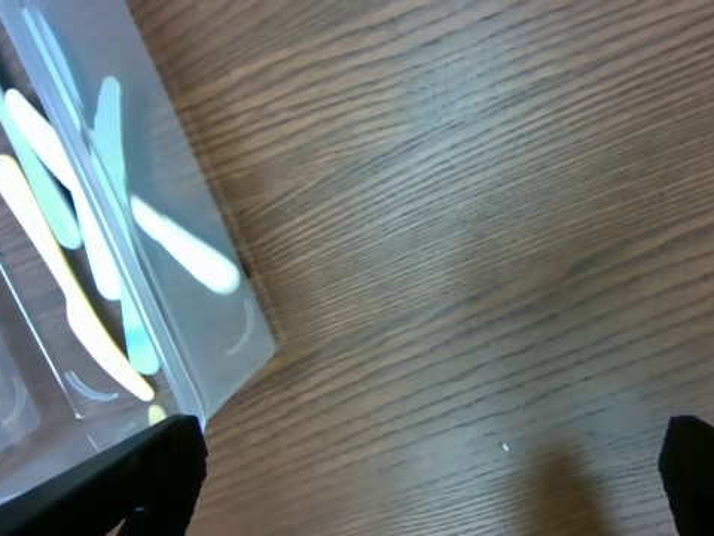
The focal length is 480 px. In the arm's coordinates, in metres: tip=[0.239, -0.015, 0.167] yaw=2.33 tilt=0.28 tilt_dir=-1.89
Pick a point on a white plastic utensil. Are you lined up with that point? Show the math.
White plastic utensil: at (8, 177)
Spot straight below the gripper: (470, 271)
Offset right in the picture ≈ -0.284 m
Offset up in the picture ≈ 0.051 m
Picture right, in the arm's axes = (cos(yaw), sin(yaw)) = (cos(2.33), sin(2.33)) = (-0.688, 0.725)
Picture up, in the arm's axes = (-sin(yaw), cos(yaw)) = (-0.725, -0.688)
Move = offset right × picture right + offset up × picture up = -0.284 × (-0.688, 0.725) + 0.051 × (-0.725, -0.688) = (0.158, -0.241) m
New position = tip + move = (0.239, -0.015) + (0.158, -0.241) = (0.397, -0.256) m
Length of the move = √(0.158² + (-0.241)²) = 0.288 m
Lined up (within 0.02 m)? 0.288 ≥ 0.02, so no
